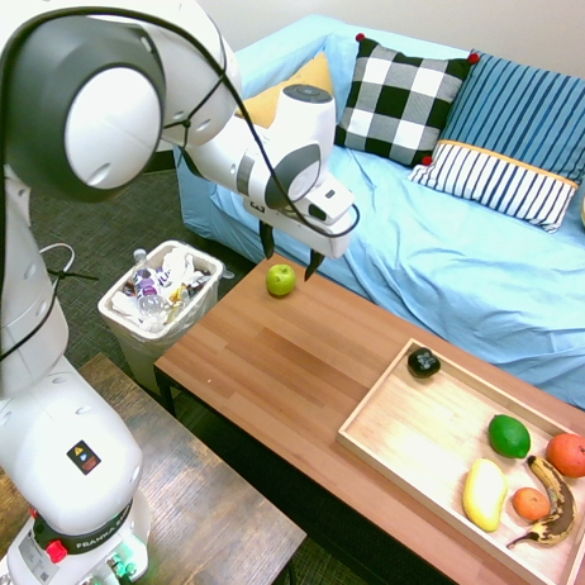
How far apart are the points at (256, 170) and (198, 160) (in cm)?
9.5
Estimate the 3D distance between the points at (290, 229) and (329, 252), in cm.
8.0
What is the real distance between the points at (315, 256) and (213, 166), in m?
0.26
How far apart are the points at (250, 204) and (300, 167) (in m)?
0.24
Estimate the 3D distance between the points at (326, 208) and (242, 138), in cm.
17.2
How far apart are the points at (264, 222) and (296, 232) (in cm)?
8.1
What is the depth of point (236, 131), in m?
0.67
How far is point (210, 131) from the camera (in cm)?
47.6
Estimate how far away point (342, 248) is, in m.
0.80
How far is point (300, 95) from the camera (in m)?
0.66
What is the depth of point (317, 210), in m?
0.75
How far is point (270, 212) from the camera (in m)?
0.85
